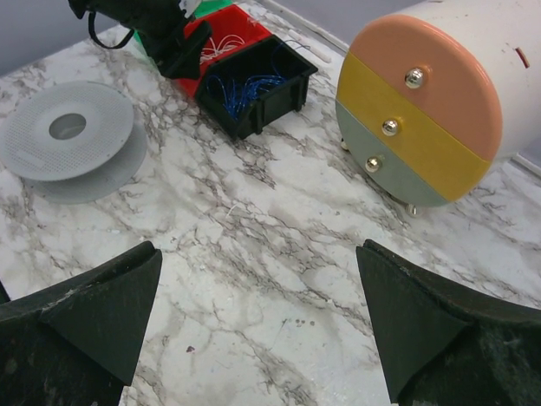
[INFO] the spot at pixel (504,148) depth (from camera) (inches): 13
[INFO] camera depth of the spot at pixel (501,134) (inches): 13
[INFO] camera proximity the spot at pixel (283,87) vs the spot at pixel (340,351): spot at pixel (340,351)
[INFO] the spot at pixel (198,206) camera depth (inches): 20
